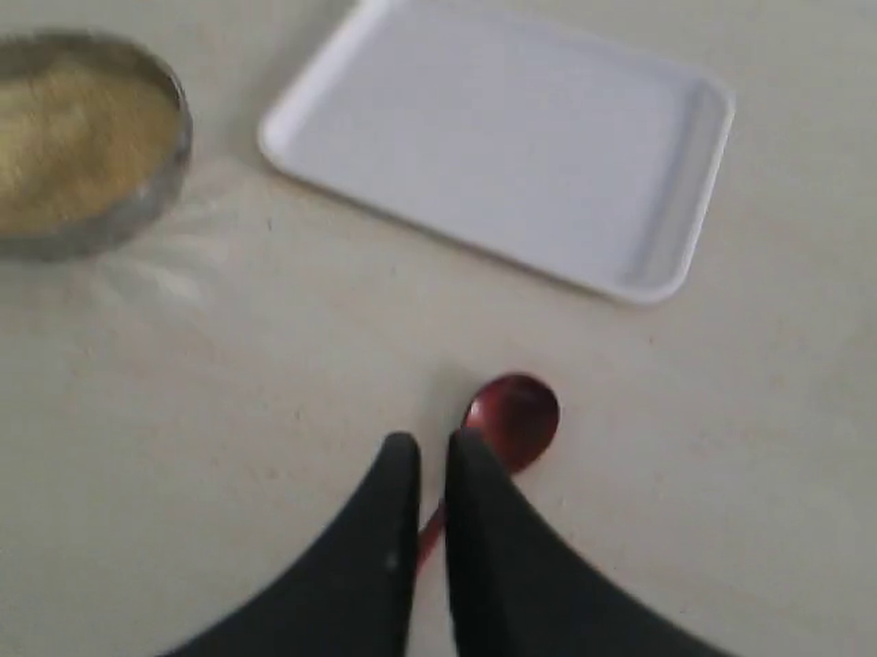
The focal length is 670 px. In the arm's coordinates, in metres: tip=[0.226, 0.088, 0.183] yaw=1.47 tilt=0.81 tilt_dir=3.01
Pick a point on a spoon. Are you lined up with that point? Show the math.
Spoon: pixel (515, 409)
Where the gripper would land if lowered straight down: (407, 568)
Error right in the image ~ 0.051 m
Error up in the image ~ 0.072 m
Image right, in the arm's axes = (cos(yaw), sin(yaw)) = (cos(1.47), sin(1.47)) = (0.101, 0.995)
Image up, in the arm's axes = (-sin(yaw), cos(yaw)) = (-0.995, 0.101)
Move = error right * image right + error up * image up = 0.051 * (0.101, 0.995) + 0.072 * (-0.995, 0.101) = (-0.066, 0.058) m
Target = tip + move = (0.226, 0.088) + (-0.066, 0.058) = (0.160, 0.146) m
Length of the move = sqrt((-0.066)**2 + 0.058**2) = 0.088 m
Lined up (within 0.02 m)? 0.088 >= 0.02, so no
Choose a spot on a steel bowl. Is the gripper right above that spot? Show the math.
Steel bowl: pixel (25, 54)
Where the gripper would land if lowered straight down: (407, 568)
Error right in the image ~ -0.214 m
Error up in the image ~ 0.255 m
Image right, in the arm's axes = (cos(yaw), sin(yaw)) = (cos(1.47), sin(1.47)) = (0.101, 0.995)
Image up, in the arm's axes = (-sin(yaw), cos(yaw)) = (-0.995, 0.101)
Move = error right * image right + error up * image up = -0.214 * (0.101, 0.995) + 0.255 * (-0.995, 0.101) = (-0.275, -0.187) m
Target = tip + move = (0.226, 0.088) + (-0.275, -0.187) = (-0.049, -0.099) m
Length of the move = sqrt((-0.275)**2 + (-0.187)**2) = 0.333 m
Lined up (within 0.02 m)? 0.333 >= 0.02, so no
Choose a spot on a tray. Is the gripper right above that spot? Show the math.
Tray: pixel (540, 144)
Where the gripper would land if lowered straight down: (407, 568)
Error right in the image ~ 0.079 m
Error up in the image ~ 0.254 m
Image right, in the arm's axes = (cos(yaw), sin(yaw)) = (cos(1.47), sin(1.47)) = (0.101, 0.995)
Image up, in the arm's axes = (-sin(yaw), cos(yaw)) = (-0.995, 0.101)
Move = error right * image right + error up * image up = 0.079 * (0.101, 0.995) + 0.254 * (-0.995, 0.101) = (-0.245, 0.104) m
Target = tip + move = (0.226, 0.088) + (-0.245, 0.104) = (-0.019, 0.192) m
Length of the move = sqrt((-0.245)**2 + 0.104**2) = 0.266 m
Lined up (within 0.02 m)? 0.266 >= 0.02, so no
